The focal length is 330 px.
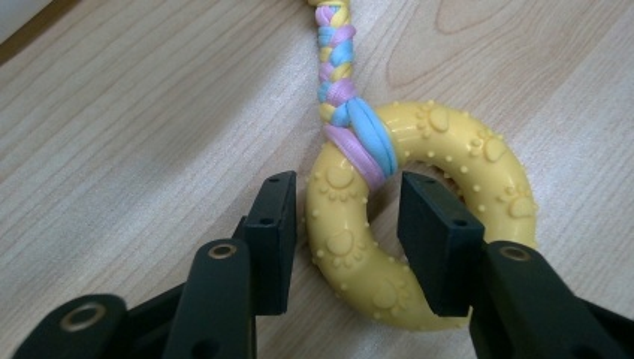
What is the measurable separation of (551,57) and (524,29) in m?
0.01

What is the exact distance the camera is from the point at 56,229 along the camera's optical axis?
110 millimetres

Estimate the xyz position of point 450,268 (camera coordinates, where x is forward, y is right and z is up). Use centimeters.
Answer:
(6.7, 2.8, -1.8)

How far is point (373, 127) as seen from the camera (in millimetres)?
81

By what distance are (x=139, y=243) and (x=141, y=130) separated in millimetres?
40

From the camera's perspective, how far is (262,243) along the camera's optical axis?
6.9cm

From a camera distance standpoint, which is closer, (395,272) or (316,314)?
(395,272)

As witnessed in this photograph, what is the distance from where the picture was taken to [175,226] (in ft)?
0.36

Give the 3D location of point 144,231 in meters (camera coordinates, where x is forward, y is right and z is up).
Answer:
(0.111, -0.059, -0.018)

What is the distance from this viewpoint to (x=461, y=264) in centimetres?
6.7

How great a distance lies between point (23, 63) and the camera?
0.394 feet

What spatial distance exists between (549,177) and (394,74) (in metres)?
0.07

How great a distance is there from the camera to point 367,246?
82 mm

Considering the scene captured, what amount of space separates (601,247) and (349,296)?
0.09 metres

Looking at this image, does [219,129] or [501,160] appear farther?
[219,129]

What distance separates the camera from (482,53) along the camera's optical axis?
0.12 meters

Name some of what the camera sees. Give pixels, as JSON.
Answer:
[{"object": "yellow rubber ring toy", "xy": [340, 222]}]
